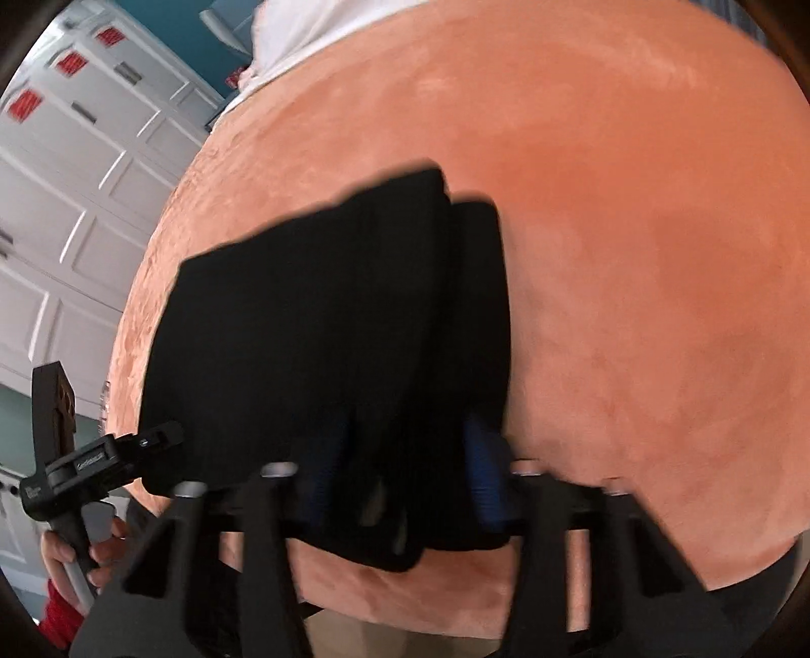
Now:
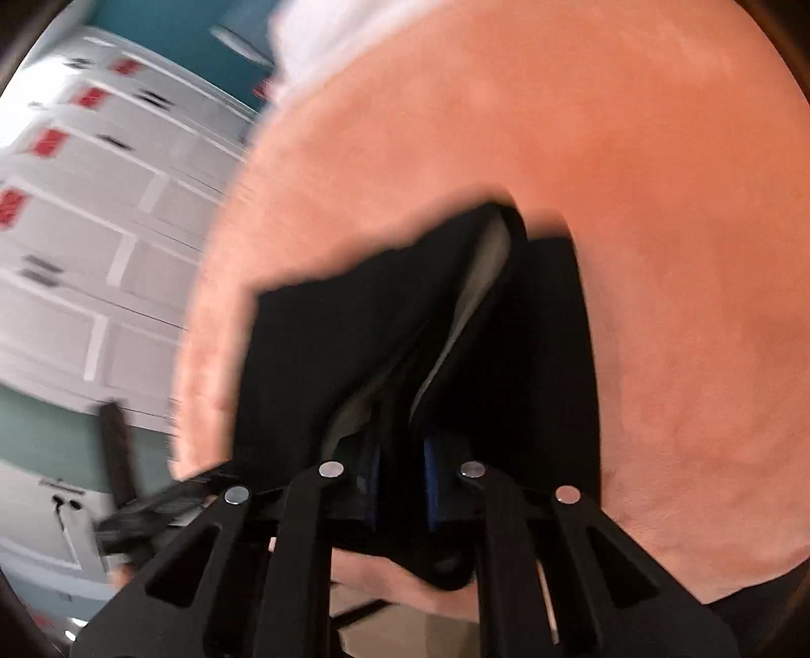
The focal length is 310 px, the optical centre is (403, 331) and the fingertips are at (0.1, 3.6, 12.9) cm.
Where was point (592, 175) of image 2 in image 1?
[527, 162]
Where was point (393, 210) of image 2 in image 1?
[328, 190]
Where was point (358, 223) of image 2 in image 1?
[293, 203]
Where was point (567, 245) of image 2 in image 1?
[493, 223]
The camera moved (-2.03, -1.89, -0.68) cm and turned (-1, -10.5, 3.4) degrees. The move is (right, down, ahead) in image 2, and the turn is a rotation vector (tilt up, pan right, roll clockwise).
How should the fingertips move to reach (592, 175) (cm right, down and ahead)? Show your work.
Same point in image 1: (527, 162)
Lens distortion: too large to triangulate
Depth: about 16.4 cm
Right of the camera: about 12.9 cm
Down from the camera: about -10.7 cm
From the fingertips = (right, down, depth) - fingertips = (12.9, -10.7, 16.4) - (0.1, 3.6, 12.9) = (12.8, -14.3, 3.5) cm
Between the fingers? no
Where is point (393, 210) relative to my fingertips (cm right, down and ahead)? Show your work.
Same point in image 1: (328, 190)
Lens distortion: too large to triangulate
Depth: about 27.3 cm
Right of the camera: about -0.9 cm
Down from the camera: about -11.2 cm
From the fingertips = (right, down, depth) - fingertips = (-0.9, -11.2, 27.3) - (0.1, 3.6, 12.9) = (-1.0, -14.8, 14.4) cm
Between the fingers? no
